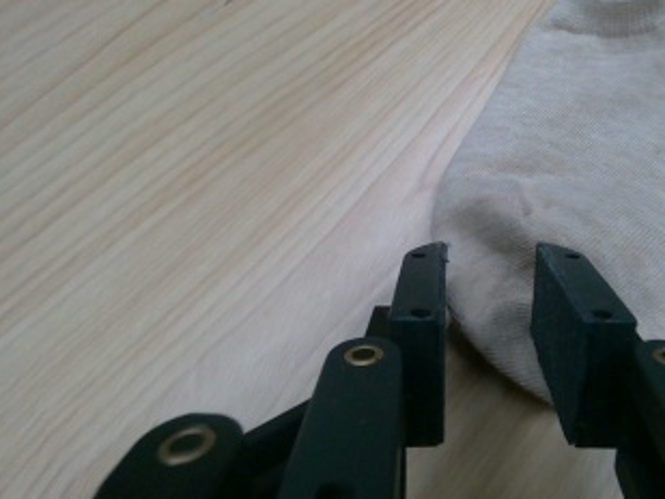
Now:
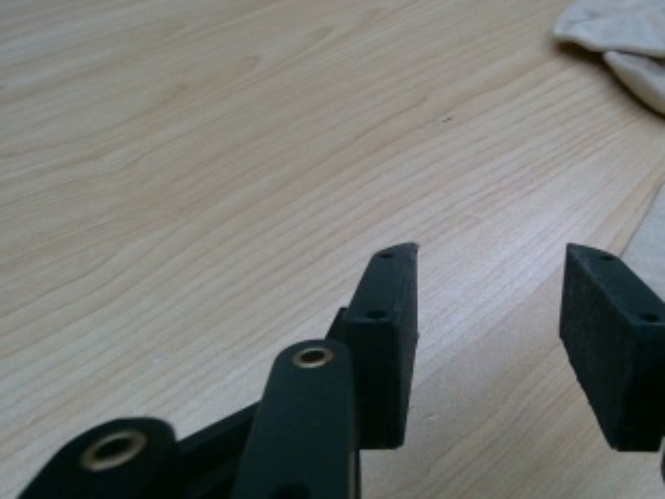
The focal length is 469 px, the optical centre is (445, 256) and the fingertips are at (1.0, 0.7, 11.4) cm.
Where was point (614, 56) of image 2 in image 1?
out of view
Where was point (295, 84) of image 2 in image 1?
out of view
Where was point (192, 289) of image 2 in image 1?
out of view
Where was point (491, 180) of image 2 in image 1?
[297, 70]
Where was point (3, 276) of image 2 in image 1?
out of view
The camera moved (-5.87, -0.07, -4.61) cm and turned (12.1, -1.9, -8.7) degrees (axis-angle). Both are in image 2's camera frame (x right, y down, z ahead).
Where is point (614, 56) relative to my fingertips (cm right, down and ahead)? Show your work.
Same point in image 1: out of view, so can't triangulate
Estimated depth ≈ 25.0 cm
Right of the camera = (x − centre x) × depth ÷ focal length = (614 − 445) × 25.0 ÷ 469 = 9.0 cm
Down from the camera = (y − centre y) × depth ÷ focal length = (56 − 256) × 25.0 ÷ 469 = -10.7 cm
From the fingertips = (right, down, depth) − fingertips = (9.0, -10.7, 25.0) − (1.0, 0.7, 11.4) = (8.0, -11.4, 13.6) cm
Would the fingertips close on that exact spot? no
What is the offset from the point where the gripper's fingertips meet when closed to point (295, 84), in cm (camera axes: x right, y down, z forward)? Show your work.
Same point in image 1: out of view, so can't triangulate
Estimated depth ≈ 25.1 cm
Right of the camera = (x − centre x) × depth ÷ focal length = (295 − 445) × 25.1 ÷ 469 = -8.0 cm
Down from the camera = (y − centre y) × depth ÷ focal length = (84 − 256) × 25.1 ÷ 469 = -9.2 cm
From the fingertips = (right, down, depth) − fingertips = (-8.0, -9.2, 25.1) − (1.0, 0.7, 11.4) = (-9.0, -9.9, 13.7) cm
Would the fingertips close on that exact spot? no
